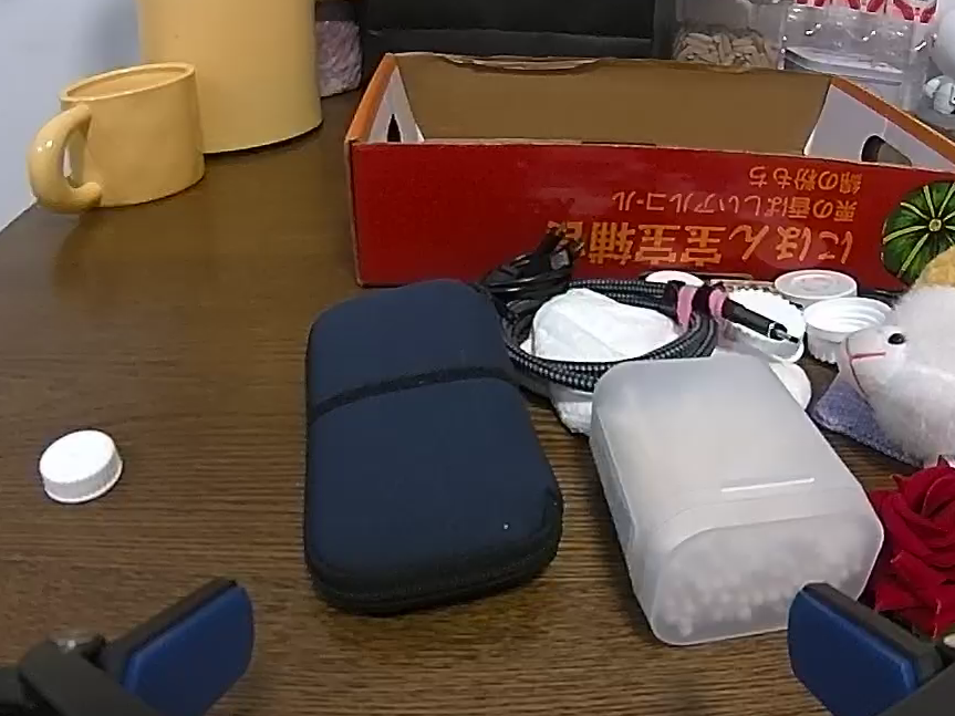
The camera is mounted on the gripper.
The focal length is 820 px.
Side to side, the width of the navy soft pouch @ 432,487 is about 0.069 metres.
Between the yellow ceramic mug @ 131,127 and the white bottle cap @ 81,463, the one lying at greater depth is the yellow ceramic mug.
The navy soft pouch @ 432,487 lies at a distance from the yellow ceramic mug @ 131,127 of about 0.377 metres.
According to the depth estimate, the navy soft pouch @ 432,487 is 0.227 metres from the camera.
